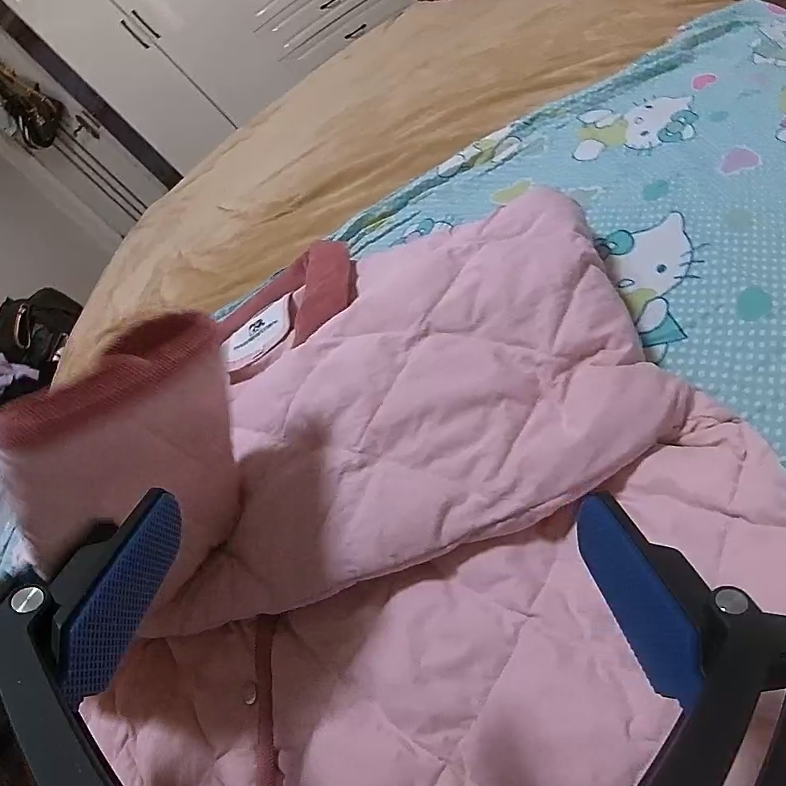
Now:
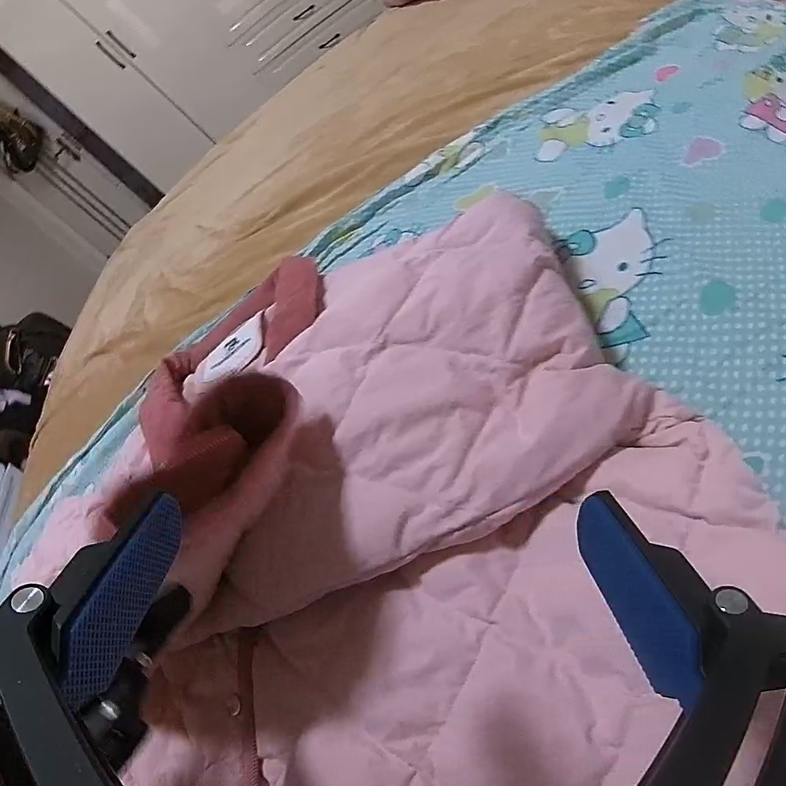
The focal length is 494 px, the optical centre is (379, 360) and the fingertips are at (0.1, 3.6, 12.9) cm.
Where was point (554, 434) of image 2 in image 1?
[601, 428]
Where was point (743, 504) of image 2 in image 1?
[780, 504]
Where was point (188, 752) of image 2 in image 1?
[198, 740]
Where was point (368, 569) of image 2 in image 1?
[402, 559]
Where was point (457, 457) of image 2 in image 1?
[501, 448]
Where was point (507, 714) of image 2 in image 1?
[540, 709]
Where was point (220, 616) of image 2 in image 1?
[235, 603]
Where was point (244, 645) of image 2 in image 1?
[262, 632]
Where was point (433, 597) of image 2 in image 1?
[470, 588]
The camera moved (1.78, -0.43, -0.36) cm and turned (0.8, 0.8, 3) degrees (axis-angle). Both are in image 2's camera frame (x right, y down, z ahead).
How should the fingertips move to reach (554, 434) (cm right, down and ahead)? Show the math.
In image 1: (601, 428)
Lens distortion: too large to triangulate
Estimated depth ≈ 19.5 cm
Right of the camera ≈ 7.3 cm
Down from the camera ≈ 3.1 cm
Offset = (right, down, depth) - fingertips = (7.3, 3.1, 19.5) - (0.1, 3.6, 12.9) = (7.2, -0.5, 6.6) cm
Between the fingers? no
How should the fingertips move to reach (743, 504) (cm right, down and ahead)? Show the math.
In image 1: (780, 504)
Lens distortion: too large to triangulate
Estimated depth ≈ 13.6 cm
Right of the camera ≈ 13.1 cm
Down from the camera ≈ 5.2 cm
Offset = (right, down, depth) - fingertips = (13.1, 5.2, 13.6) - (0.1, 3.6, 12.9) = (13.0, 1.6, 0.7) cm
Between the fingers? no
